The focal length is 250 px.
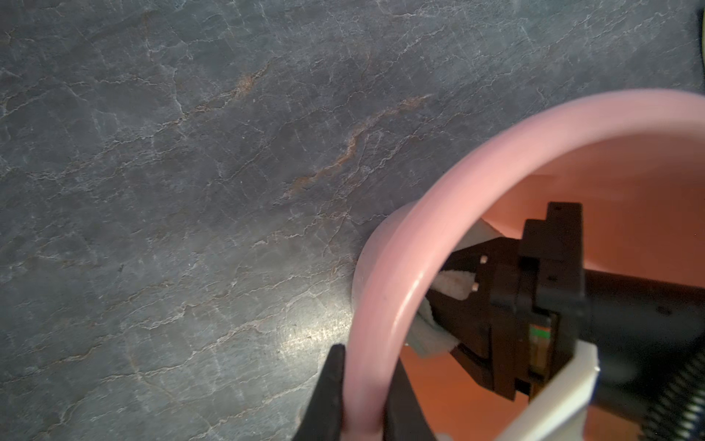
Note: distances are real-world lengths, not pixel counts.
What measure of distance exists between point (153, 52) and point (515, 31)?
36.7 cm

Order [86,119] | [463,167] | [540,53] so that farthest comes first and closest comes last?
[540,53] > [86,119] > [463,167]

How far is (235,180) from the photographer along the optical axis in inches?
9.27

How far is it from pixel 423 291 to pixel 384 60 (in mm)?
255

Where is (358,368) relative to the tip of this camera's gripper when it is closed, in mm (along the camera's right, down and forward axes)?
(1, -14, -32)

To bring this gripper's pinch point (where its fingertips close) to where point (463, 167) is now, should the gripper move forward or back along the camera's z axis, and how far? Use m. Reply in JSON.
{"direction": "back", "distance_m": 0.031}

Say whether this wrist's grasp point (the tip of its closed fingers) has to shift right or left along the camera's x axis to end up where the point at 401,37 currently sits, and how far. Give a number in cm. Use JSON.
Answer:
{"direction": "right", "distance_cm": 4.8}

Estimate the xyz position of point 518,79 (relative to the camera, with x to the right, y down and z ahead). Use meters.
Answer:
(0.181, -0.143, 0.274)

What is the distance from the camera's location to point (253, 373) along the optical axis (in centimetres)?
24.0

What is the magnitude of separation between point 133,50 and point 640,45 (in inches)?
21.63

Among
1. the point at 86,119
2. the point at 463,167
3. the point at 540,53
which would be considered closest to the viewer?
the point at 463,167

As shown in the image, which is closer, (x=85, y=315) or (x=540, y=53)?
(x=85, y=315)

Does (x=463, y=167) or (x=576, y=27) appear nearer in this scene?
(x=463, y=167)

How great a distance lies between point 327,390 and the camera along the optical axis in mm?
70

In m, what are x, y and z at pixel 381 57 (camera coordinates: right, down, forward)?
(0.027, -0.153, 0.253)

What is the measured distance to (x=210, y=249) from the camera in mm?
233

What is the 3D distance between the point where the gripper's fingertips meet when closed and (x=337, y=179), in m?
0.176

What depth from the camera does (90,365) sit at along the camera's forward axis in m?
0.221

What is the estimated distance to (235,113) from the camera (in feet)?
0.770

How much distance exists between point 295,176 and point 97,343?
0.225 m

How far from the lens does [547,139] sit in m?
0.064

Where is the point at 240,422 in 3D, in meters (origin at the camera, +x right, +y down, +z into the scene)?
(-0.111, 0.186, 0.239)

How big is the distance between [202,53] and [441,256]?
280 millimetres

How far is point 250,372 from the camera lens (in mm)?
240

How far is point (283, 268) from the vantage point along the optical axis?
242 millimetres

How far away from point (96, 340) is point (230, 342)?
0.115 metres

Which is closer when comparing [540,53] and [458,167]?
[458,167]
